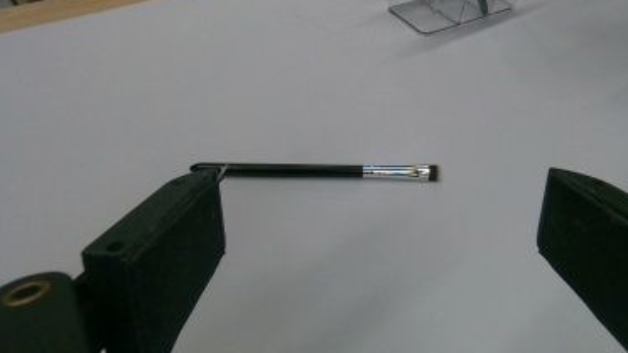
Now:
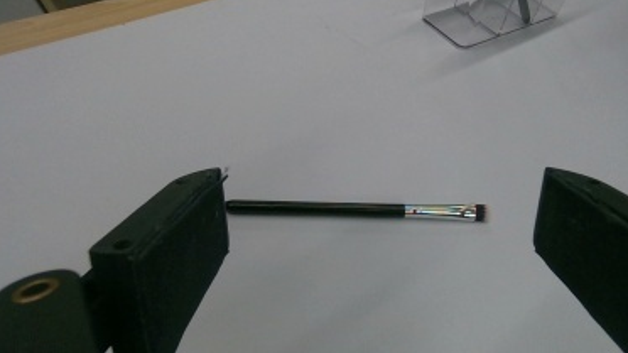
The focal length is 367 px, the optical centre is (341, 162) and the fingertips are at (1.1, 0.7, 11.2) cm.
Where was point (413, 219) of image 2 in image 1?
[371, 178]
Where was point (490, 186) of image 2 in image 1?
[444, 152]
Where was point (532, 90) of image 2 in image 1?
[488, 71]
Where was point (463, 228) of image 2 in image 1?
[418, 187]
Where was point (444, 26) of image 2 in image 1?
[408, 15]
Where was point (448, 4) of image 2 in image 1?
out of view
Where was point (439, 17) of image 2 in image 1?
[404, 8]
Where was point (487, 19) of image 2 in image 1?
[447, 9]
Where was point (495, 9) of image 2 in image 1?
[454, 1]
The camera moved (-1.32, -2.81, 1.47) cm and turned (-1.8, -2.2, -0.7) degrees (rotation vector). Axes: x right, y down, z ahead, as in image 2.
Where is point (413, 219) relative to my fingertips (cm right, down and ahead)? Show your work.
In image 1: (371, 178)
Lens distortion: small
Without the rotation = (371, 178) rotated by (1.8, 2.2, 0.7) degrees = (385, 167)
Parallax in y = 167 - 219 = -52 px
Pixels from centre = 167 - 162 = 5 px
Depth = (focal length * move down - pixels from centre * move ahead) / parallax = (367 * (-2.81) - 5 * 1.47) / (-52) = (-1031.27 - 7.35) / (-52) = -1038.62 / (-52) = 20.0 cm
Right of the camera = (x - centre x) * depth / focal length = (413 - 341) * 20.0 / 367 = 3.9 cm
Down from the camera = (y - centre y) * depth / focal length = (219 - 162) * 20.0 / 367 = 3.1 cm
Offset = (right, down, depth) - fingertips = (3.9, 3.1, 20.0) - (1.1, 0.7, 11.2) = (2.8, 2.4, 8.8) cm
Would the fingertips close on that exact spot? no
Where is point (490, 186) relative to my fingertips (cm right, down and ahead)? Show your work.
In image 1: (444, 152)
Lens distortion: small
Without the rotation = (444, 152) rotated by (1.8, 2.2, 0.7) degrees = (460, 142)
Parallax in y = 142 - 186 = -44 px
Pixels from centre = 142 - 162 = -20 px
Depth = (focal length * move down - pixels from centre * move ahead) / parallax = (367 * (-2.81) - (-20) * 1.47) / (-44) = (-1031.27 - (-29.4)) / (-44) = -1001.87 / (-44) = 22.8 cm
Right of the camera = (x - centre x) * depth / focal length = (490 - 341) * 22.8 / 367 = 9.3 cm
Down from the camera = (y - centre y) * depth / focal length = (186 - 162) * 22.8 / 367 = 1.5 cm
Offset = (right, down, depth) - fingertips = (9.3, 1.5, 22.8) - (1.1, 0.7, 11.2) = (8.2, 0.8, 11.6) cm
Would the fingertips close on that exact spot? no
